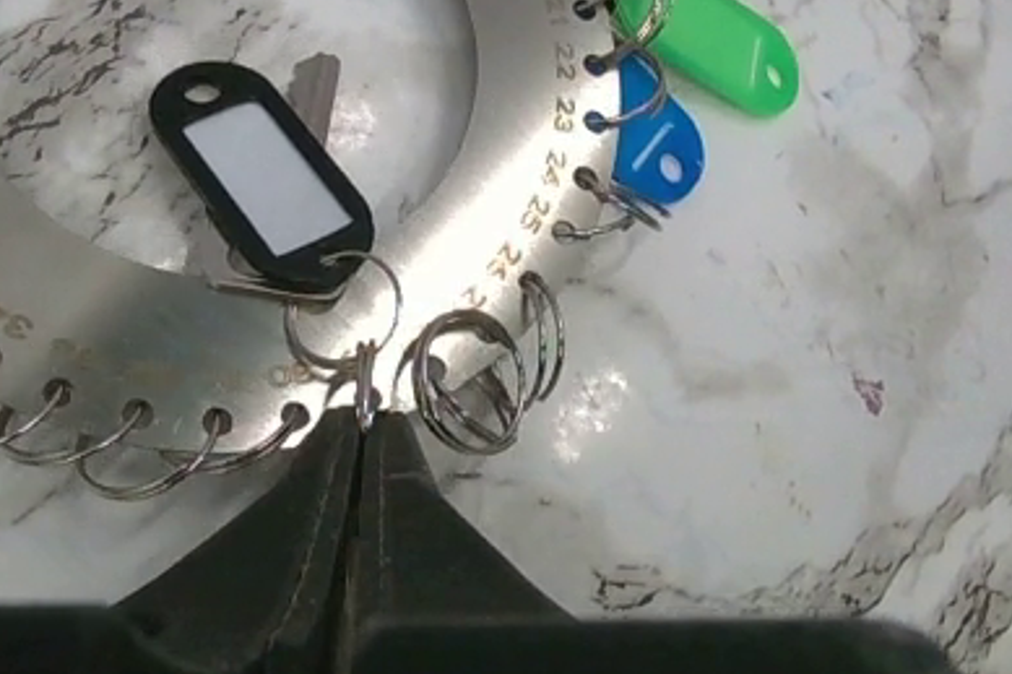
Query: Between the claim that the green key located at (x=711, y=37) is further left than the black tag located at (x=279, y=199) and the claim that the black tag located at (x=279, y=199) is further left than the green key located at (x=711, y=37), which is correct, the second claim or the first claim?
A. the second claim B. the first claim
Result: A.
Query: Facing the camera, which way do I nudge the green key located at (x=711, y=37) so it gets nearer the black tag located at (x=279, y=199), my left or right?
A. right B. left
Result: A.
